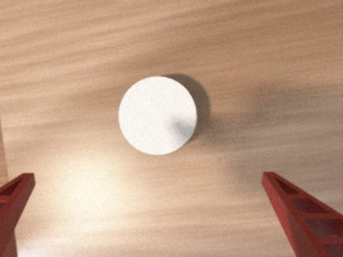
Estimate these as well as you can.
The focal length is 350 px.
| camera-to-spot at x=124, y=248 distance | 25cm |
| lens-to-cylinder at x=157, y=115 distance | 23cm |
| the spot at x=43, y=80 distance to camera | 26cm |
| depth of the spot at x=319, y=112 | 24cm |
